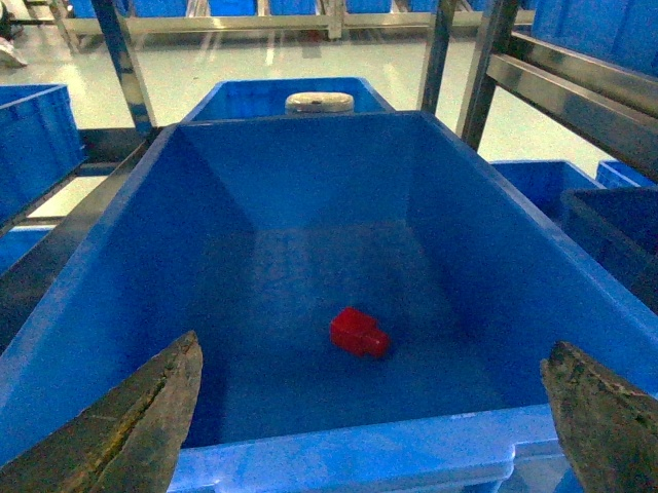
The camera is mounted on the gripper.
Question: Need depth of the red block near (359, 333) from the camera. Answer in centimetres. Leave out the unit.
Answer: 41.2

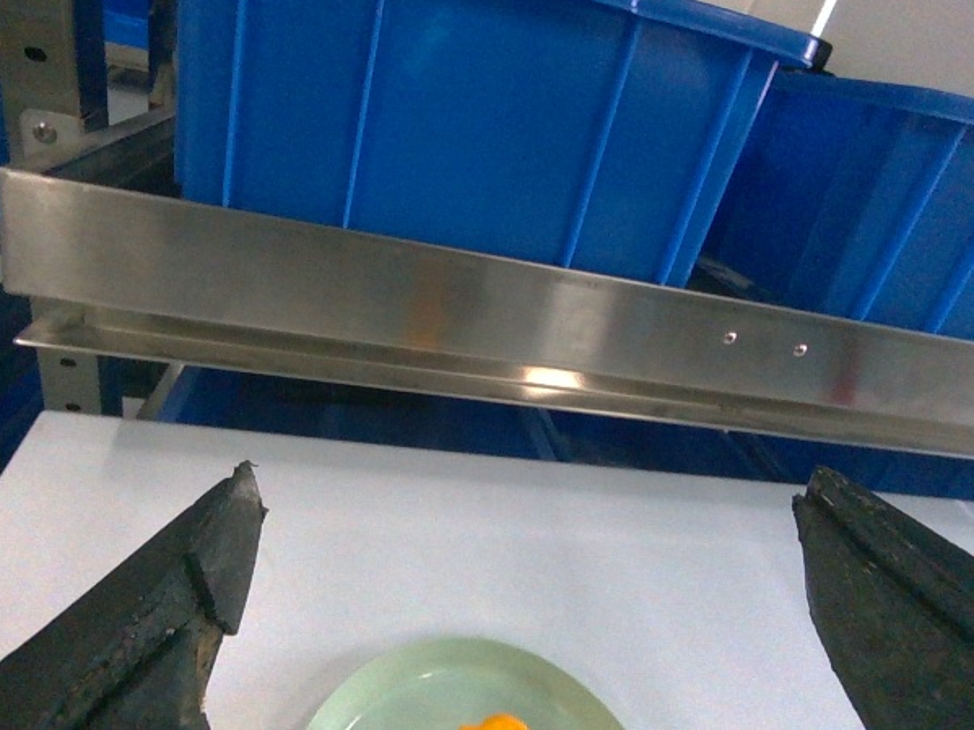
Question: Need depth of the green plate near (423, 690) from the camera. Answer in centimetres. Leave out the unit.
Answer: 34.0

